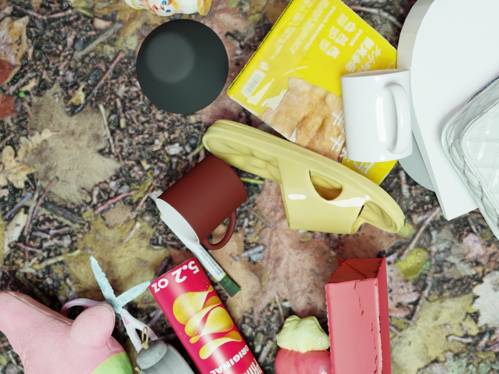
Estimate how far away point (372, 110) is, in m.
0.480
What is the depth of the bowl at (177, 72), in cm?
60.5
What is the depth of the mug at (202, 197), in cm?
58.8
